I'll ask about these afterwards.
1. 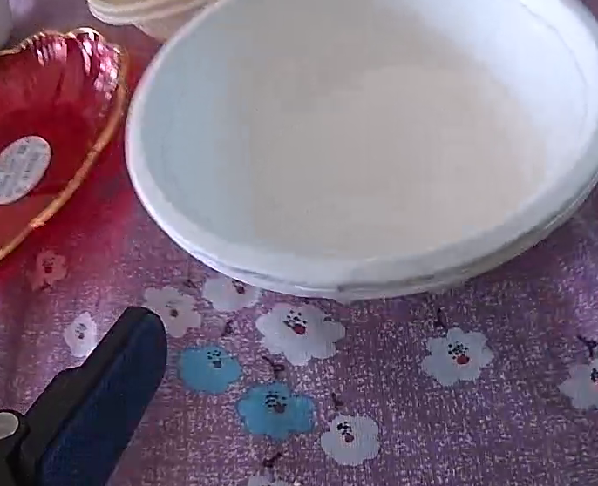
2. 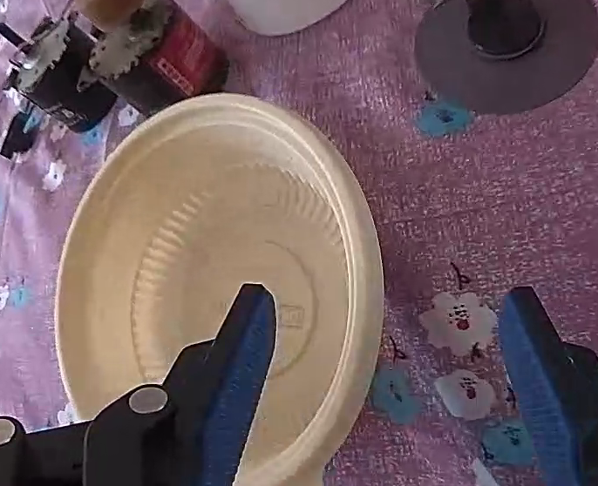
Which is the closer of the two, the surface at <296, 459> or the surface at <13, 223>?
surface at <296, 459>
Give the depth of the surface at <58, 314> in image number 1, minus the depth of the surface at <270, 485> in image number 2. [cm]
5.6
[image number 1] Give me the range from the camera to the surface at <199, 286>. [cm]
19.0
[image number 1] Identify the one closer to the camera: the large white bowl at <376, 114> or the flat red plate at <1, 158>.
large white bowl
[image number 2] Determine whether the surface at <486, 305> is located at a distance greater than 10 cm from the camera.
Yes
